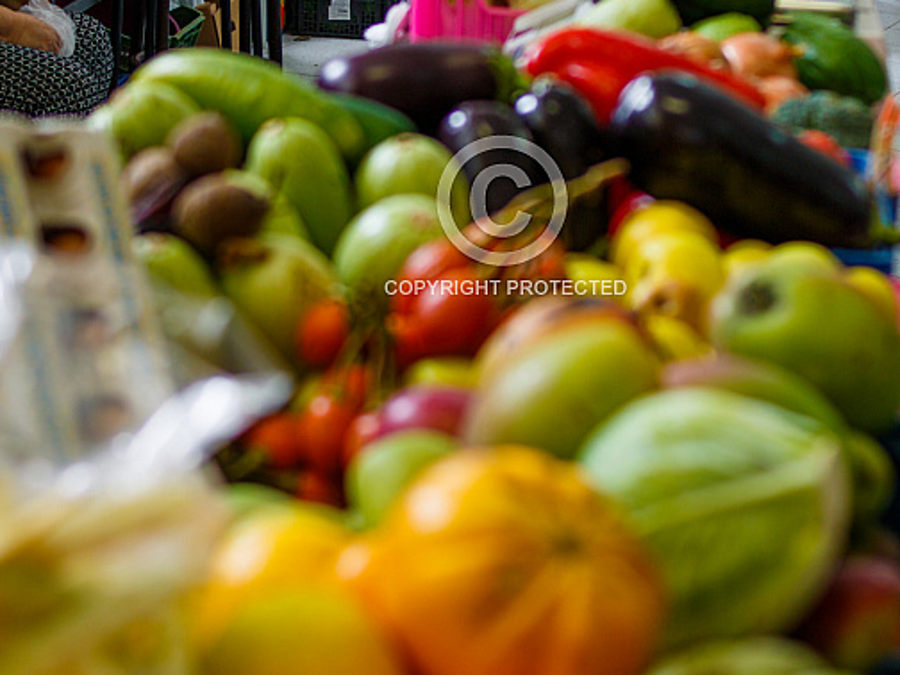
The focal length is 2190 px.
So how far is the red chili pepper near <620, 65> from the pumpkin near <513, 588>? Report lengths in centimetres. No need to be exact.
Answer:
Looks like 63 centimetres.
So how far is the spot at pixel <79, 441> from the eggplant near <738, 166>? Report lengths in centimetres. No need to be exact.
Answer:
Looks like 51 centimetres.
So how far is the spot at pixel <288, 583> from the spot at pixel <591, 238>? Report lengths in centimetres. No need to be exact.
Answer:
Looks like 45 centimetres.
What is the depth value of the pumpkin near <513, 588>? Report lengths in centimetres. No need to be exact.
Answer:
Its depth is about 89 centimetres.
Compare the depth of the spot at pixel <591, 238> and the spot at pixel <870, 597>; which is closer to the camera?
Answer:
The spot at pixel <870, 597> is nearer the lens.
